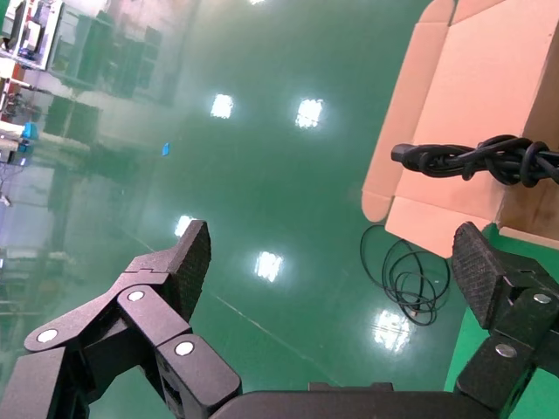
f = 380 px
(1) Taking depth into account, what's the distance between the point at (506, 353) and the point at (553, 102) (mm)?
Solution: 327 mm
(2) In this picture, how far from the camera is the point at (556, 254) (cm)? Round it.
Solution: 32 cm
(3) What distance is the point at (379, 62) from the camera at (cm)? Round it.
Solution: 132 cm
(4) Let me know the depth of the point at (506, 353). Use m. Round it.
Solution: 0.08 m
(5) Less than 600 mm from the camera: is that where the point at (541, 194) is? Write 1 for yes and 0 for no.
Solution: 1
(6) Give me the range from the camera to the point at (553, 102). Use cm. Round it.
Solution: 31 cm
